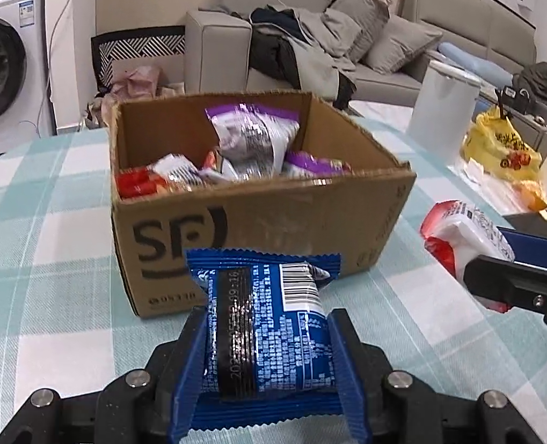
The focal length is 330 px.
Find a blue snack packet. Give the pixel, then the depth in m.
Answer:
(262, 313), 0.115 m

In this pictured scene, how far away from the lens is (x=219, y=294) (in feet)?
0.392

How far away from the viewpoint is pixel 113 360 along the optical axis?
0.613 feet

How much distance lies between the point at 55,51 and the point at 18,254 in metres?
1.292

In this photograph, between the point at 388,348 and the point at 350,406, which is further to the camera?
the point at 388,348

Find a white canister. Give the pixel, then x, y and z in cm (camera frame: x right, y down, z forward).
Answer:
[442,109], at (38.5, -25.8, 65.4)

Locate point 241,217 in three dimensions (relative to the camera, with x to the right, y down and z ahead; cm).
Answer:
(-1.8, -0.2, 18.5)

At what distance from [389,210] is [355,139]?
0.074m

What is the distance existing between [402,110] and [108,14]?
5.351 ft

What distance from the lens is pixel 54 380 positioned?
6.44 inches

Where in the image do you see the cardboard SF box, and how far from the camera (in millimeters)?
(278,222), 198 millimeters

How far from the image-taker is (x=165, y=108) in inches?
10.85

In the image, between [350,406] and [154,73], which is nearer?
[350,406]

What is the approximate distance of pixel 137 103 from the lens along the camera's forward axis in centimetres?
26.2

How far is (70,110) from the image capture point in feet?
4.046

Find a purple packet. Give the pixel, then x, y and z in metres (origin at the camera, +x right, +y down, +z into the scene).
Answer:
(252,136), at (-0.015, -0.060, 0.227)

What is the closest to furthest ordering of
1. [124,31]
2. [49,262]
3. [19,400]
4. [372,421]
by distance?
[372,421] → [19,400] → [49,262] → [124,31]

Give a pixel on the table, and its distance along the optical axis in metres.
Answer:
(10, 270), 0.225 metres

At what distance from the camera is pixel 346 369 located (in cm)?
8.8

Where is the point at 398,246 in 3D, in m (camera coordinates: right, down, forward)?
(0.125, 0.024, 0.313)

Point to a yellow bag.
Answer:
[498,147]

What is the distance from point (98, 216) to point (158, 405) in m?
0.278

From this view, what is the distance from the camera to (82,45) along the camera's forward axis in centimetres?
121.4
